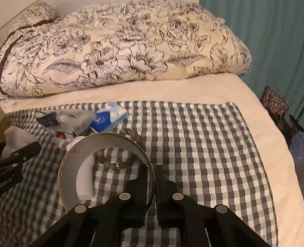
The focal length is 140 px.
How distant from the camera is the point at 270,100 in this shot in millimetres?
1165

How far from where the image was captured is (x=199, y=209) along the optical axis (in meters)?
0.060

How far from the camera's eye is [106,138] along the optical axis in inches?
4.88

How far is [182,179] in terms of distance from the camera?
18.9cm

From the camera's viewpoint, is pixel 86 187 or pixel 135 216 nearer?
pixel 135 216

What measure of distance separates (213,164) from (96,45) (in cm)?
40.5

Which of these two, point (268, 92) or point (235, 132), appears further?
point (268, 92)

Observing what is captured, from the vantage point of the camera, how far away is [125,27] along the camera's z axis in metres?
0.389

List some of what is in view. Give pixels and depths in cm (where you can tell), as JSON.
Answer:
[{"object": "blue tissue pack", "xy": [109, 118], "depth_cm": 25.4}, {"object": "floral quilt", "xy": [127, 53], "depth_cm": 34.1}, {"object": "teal curtain", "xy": [289, 34]}, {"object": "tape roll", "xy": [71, 168], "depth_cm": 11.9}, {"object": "bead bracelet", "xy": [113, 161]}]

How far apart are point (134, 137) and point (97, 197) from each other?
0.118 m

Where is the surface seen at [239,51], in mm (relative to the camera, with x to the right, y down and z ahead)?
(310, -261, 391)

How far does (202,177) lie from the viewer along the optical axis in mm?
188

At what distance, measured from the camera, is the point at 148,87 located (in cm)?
37.1

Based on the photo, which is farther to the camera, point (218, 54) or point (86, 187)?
point (218, 54)

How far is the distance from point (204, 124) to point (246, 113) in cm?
13.0

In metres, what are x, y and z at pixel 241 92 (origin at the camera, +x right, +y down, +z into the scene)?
(0.263, -0.096, 0.356)

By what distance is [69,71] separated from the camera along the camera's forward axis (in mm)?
334

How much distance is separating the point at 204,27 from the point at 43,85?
556 mm
